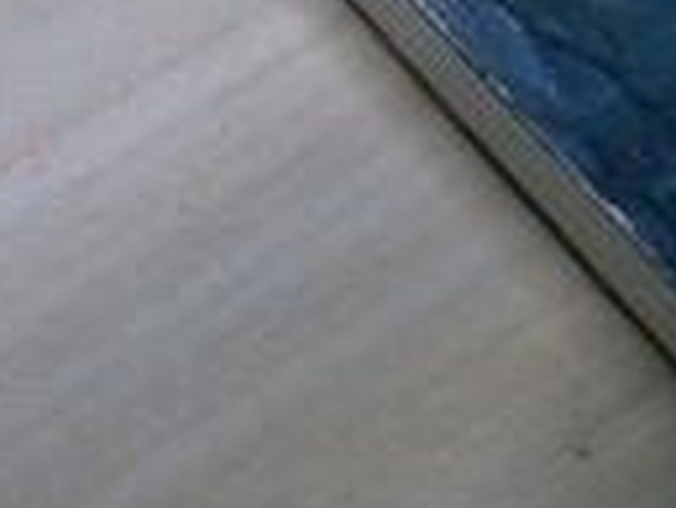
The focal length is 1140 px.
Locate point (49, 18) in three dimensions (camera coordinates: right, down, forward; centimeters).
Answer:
(-3.0, -2.5, 11.5)

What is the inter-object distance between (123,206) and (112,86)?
14 mm

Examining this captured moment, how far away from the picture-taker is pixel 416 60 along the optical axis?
0.384ft

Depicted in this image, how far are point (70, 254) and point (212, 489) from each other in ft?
0.083

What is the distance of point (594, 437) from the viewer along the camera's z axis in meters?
0.106

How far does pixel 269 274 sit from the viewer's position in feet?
0.350

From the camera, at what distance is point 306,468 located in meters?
0.100

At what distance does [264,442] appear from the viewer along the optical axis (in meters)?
0.100

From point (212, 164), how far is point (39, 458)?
0.033m

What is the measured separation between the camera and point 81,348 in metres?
0.100

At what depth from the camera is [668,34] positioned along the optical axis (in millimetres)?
118

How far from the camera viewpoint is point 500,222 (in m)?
0.113

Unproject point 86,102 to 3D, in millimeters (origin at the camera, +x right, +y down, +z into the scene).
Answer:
(-25, -15, 111)

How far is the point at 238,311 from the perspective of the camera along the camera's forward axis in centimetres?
10.5

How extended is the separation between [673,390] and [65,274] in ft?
0.180

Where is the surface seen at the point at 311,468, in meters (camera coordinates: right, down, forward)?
(-0.003, 0.018, 0.100)

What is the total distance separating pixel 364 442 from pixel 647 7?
0.168 ft
